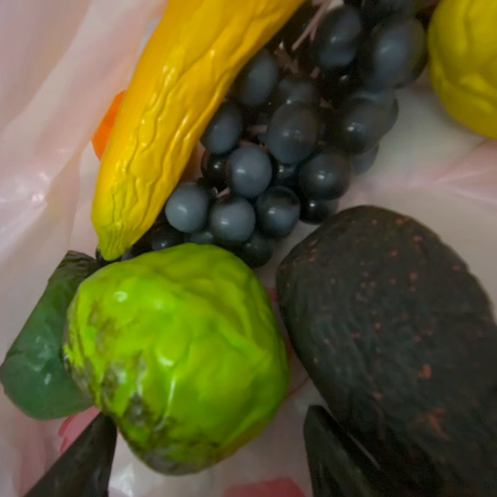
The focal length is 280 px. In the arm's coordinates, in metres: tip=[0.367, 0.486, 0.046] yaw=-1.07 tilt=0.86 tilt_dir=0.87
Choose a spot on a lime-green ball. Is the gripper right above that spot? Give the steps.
Lime-green ball: at (176, 359)
Going straight down, the gripper lands at: (213, 418)
Gap right in the picture ≈ 0.002 m
Gap up in the picture ≈ 0.018 m
Picture right, in the arm's axes = (cos(yaw), sin(yaw)) = (cos(-1.07), sin(-1.07)) = (0.480, -0.877)
Picture up, in the arm's axes = (-sin(yaw), cos(yaw)) = (0.877, 0.480)
Move = gap right × picture right + gap up × picture up = 0.002 × (0.480, -0.877) + 0.018 × (0.877, 0.480) = (0.017, 0.007) m
Goal = tip + move = (0.367, 0.486) + (0.017, 0.007) = (0.384, 0.493) m
Distance to move = √(0.017² + 0.007²) = 0.018 m
Lined up (within 0.02 m)? 0.018 < 0.02, so yes
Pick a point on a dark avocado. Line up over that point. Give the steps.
Dark avocado: at (403, 351)
Going straight down, the gripper lands at: (213, 418)
Gap right in the picture ≈ 0.056 m
Gap up in the picture ≈ 0.021 m
Picture right, in the arm's axes = (cos(yaw), sin(yaw)) = (cos(-1.07), sin(-1.07)) = (0.480, -0.877)
Picture up, in the arm's axes = (-sin(yaw), cos(yaw)) = (0.877, 0.480)
Move = gap right × picture right + gap up × picture up = 0.056 × (0.480, -0.877) + 0.021 × (0.877, 0.480) = (0.045, -0.039) m
Goal = tip + move = (0.367, 0.486) + (0.045, -0.039) = (0.412, 0.447) m
Distance to move = √(0.045² + (-0.039)²) = 0.060 m
Lined up before the move (within 0.02 m)? 0.060 ≥ 0.02, so no
